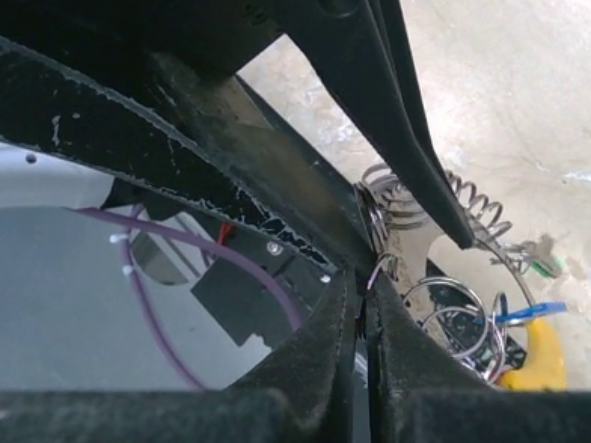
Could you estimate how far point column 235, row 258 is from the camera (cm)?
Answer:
49.5
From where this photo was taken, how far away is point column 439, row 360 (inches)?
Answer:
3.5
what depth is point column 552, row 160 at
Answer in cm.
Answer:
40.6
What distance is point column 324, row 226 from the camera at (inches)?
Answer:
5.7
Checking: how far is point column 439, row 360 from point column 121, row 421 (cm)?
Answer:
6.4
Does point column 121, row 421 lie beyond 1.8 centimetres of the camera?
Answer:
yes
